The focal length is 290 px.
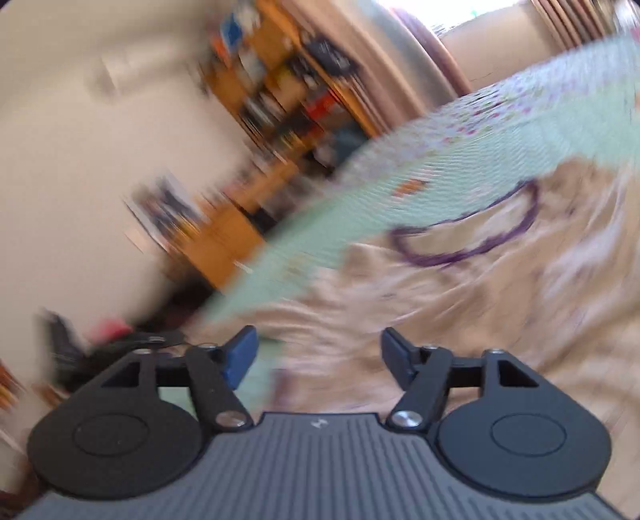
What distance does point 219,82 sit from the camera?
225.6cm

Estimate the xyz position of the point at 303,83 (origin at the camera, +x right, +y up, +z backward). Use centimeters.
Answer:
(-13.3, 137.9, -202.0)

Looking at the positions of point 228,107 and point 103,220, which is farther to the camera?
point 228,107

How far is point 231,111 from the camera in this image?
2.43 meters

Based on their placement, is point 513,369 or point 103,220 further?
point 103,220

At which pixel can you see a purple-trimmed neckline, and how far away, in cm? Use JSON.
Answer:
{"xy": [472, 236], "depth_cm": 30.8}

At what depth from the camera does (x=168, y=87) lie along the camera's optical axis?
6.718ft

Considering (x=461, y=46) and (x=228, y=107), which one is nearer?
(x=461, y=46)

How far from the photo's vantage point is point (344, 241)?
1.928 feet

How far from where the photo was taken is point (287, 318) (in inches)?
17.25

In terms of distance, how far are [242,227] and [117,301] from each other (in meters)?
0.95

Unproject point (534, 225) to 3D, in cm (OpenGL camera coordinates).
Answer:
(21.9, 3.7, -24.7)

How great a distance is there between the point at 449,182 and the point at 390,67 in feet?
6.00

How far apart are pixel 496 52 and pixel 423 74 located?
624 mm

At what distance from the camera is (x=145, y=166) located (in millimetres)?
1833

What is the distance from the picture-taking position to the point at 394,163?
903 mm

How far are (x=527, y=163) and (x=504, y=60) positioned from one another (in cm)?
198.8

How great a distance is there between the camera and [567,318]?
15.1 cm
